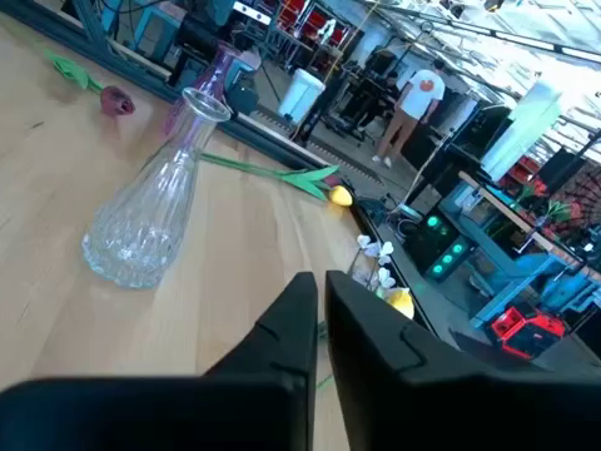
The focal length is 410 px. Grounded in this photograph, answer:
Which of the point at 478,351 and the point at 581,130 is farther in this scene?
the point at 581,130

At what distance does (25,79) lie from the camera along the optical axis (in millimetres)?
439

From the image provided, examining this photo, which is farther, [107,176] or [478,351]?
[478,351]

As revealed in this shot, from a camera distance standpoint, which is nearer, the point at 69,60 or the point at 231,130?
the point at 69,60

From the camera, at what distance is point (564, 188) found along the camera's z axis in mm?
3484

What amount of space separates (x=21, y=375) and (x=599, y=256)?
12.313 ft

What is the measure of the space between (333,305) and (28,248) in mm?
259

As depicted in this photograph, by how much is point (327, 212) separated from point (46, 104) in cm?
43.4

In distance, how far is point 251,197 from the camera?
54.8 centimetres

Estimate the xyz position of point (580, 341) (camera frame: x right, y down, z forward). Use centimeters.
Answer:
(291.8, 121.3, 443.6)

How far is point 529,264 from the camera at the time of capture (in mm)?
3169

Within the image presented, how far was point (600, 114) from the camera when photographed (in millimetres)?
4236

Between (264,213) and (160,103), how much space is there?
0.883 ft

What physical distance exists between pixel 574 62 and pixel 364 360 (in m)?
5.330

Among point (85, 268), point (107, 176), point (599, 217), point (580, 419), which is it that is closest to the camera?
point (580, 419)

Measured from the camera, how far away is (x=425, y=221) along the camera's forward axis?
3.813m

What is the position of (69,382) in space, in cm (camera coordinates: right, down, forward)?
(-2.0, 1.4, 3.4)

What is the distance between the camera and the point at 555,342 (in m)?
3.177

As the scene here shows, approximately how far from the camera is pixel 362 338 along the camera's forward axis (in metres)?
0.070

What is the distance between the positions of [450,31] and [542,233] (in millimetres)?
2771

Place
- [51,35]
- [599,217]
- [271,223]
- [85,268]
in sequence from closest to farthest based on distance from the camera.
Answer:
[85,268], [271,223], [51,35], [599,217]

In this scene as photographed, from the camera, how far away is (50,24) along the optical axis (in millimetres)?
593

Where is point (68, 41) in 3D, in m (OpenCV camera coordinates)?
(-0.366, -0.289, 0.609)
